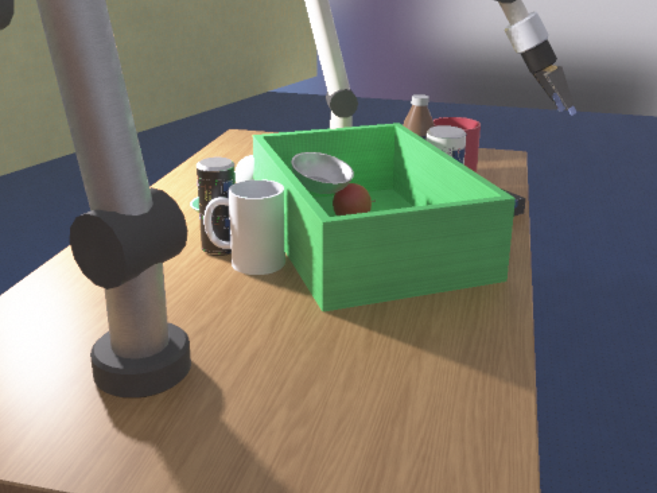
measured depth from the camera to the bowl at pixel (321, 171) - 116 cm
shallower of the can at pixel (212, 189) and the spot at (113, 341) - The spot at (113, 341)
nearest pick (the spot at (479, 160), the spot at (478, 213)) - The spot at (478, 213)
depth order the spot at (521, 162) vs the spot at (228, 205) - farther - The spot at (521, 162)
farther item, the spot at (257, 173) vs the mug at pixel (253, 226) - The spot at (257, 173)
